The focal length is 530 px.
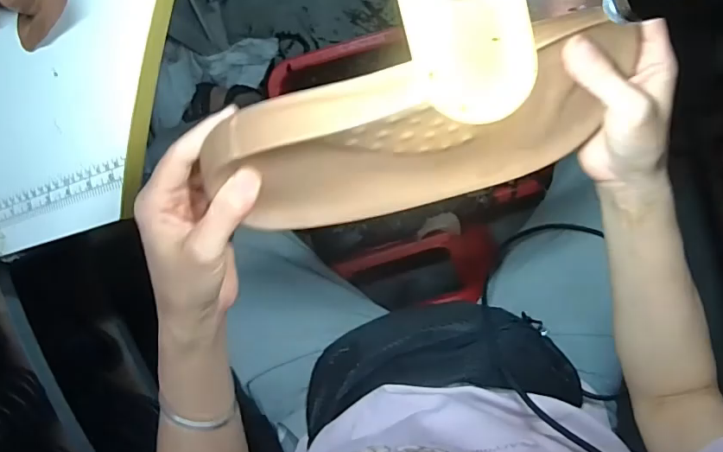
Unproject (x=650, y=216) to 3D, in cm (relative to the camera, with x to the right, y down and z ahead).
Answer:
(18.8, -0.1, 31.3)

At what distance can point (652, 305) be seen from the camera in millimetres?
345

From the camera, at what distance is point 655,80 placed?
10.87 inches

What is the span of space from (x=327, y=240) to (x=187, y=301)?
65.8cm

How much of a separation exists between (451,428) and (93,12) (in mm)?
452

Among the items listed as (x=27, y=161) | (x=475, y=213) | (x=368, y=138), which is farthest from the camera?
(x=475, y=213)

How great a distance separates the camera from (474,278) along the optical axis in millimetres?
715

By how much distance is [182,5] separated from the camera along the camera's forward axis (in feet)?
2.95

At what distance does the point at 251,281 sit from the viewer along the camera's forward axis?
23.29 inches

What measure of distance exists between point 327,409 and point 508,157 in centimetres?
29.5

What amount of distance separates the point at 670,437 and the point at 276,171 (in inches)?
13.43

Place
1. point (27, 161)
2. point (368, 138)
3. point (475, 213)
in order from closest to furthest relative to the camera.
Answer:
point (368, 138) < point (27, 161) < point (475, 213)

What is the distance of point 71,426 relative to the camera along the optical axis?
0.58m

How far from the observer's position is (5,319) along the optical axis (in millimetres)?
549

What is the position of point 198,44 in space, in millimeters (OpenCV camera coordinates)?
(-329, -342, 972)

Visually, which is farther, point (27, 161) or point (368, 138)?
point (27, 161)

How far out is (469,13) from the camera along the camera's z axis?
0.13 meters

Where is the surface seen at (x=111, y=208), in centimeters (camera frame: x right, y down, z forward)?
(-21.8, -0.8, 42.7)

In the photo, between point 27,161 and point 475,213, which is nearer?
point 27,161

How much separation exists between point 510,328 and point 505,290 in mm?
134

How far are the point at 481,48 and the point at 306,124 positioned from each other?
6.26 inches

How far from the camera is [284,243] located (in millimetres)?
600
